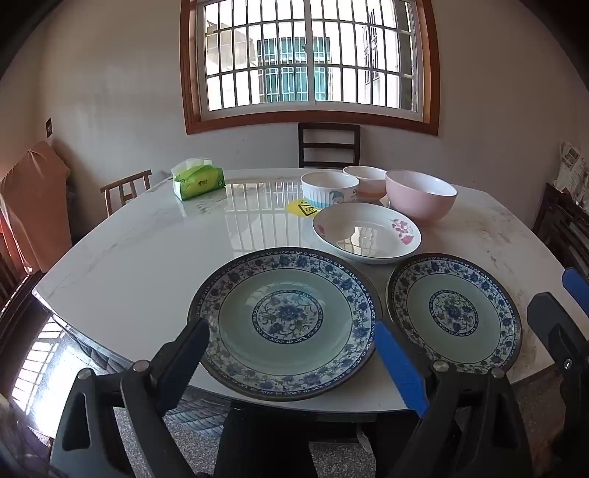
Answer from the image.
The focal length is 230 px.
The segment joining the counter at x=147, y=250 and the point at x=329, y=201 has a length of 35.5 cm.
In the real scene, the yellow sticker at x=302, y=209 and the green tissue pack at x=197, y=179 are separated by 30.7 cm, point to point.
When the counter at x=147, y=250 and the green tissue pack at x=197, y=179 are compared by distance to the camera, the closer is the counter.
